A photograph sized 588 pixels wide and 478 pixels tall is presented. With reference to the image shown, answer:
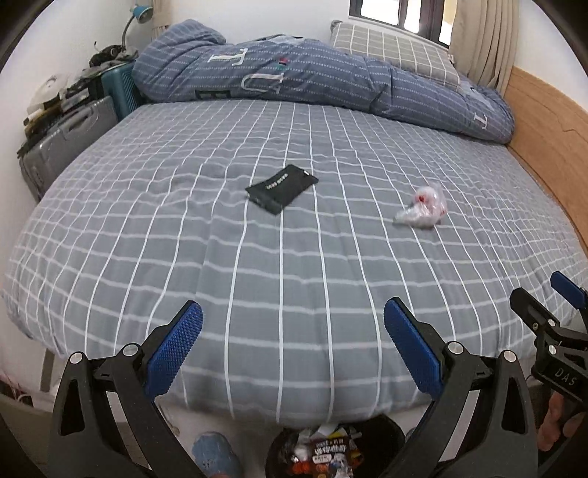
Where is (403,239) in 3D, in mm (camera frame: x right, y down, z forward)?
(156, -3, 291)

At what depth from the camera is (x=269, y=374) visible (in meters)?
0.175

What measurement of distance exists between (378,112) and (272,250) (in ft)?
2.469

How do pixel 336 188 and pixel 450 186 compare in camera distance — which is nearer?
pixel 336 188

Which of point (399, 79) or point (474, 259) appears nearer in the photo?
point (474, 259)

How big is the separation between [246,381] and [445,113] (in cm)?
104.1

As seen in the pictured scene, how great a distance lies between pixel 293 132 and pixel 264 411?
1.785ft

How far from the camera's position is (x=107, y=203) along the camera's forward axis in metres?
0.293

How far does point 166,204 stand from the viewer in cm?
30.3

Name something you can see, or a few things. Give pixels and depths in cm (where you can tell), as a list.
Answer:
- blue slipper (214, 456)
- grey checked bedsheet (294, 279): 23.7 cm

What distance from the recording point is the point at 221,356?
7.00 inches

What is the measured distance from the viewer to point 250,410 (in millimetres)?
170

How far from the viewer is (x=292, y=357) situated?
0.183 metres

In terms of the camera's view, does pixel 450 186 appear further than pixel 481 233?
Yes

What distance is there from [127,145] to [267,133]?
40.0cm

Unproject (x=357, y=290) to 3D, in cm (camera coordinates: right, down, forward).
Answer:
(7.1, 5.2, 23.5)

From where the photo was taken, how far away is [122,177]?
0.349 metres

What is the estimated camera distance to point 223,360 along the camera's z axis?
0.176 metres
